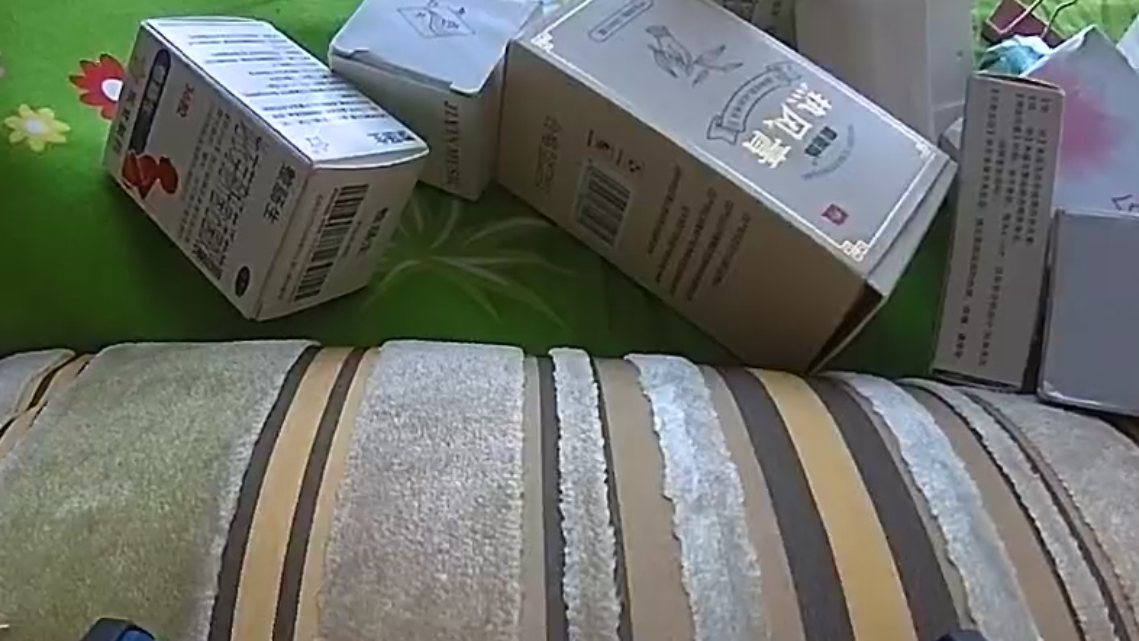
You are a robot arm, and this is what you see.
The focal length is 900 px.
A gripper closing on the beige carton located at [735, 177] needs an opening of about 0.067 m.
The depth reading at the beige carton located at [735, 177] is 0.176 m.
